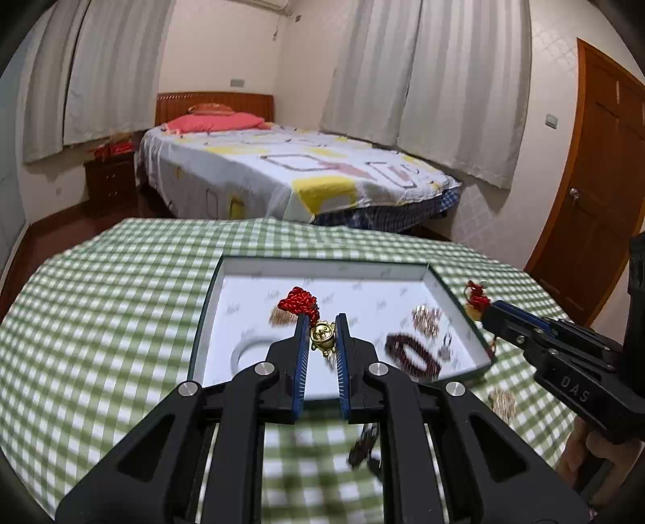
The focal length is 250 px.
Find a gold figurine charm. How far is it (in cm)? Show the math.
Location: (321, 335)
Edges: (322, 320), (322, 353)
Apparent size = 353 - 320 = 33 px
Physical size ~ 1.8 cm
Distance from the camera = focal length * physical size / apparent size = 250 * 1.8 / 33 = 13.6 cm
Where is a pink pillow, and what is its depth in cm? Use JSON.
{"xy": [238, 121], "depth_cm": 182.8}
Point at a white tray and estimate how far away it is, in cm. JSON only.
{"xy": [377, 295], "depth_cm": 35.8}
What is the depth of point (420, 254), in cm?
53.8
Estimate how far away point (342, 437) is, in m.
0.18
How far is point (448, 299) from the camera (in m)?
0.34
